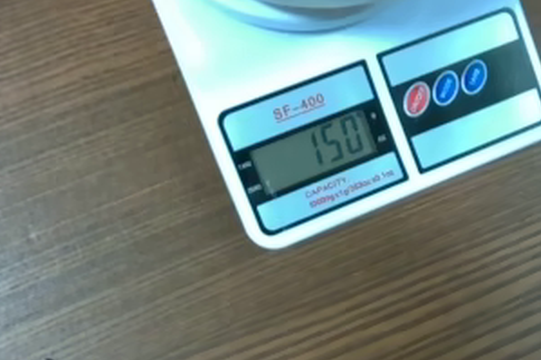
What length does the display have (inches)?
2.0

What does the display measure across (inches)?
0.8

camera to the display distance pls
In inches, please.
9.9

